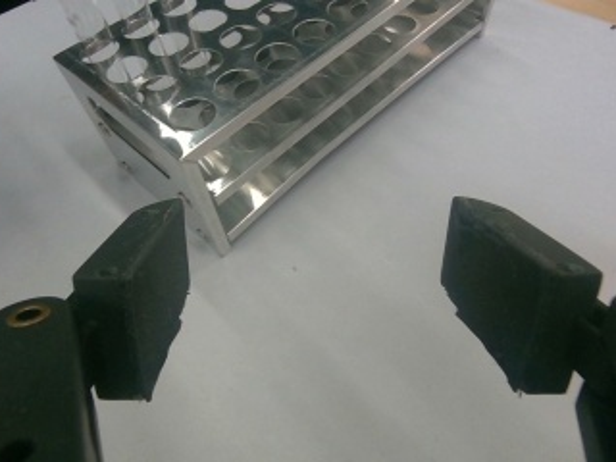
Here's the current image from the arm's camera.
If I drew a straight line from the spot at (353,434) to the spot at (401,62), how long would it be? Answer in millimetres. Somewhere around 204 millimetres.
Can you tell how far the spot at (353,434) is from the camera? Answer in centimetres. It's about 16.5 centimetres away.
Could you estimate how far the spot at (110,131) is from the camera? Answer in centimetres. I'd say 20.8 centimetres.
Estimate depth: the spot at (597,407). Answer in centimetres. Looks like 6.8 centimetres.
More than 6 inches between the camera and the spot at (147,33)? yep
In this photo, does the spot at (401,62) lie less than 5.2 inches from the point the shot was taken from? nope
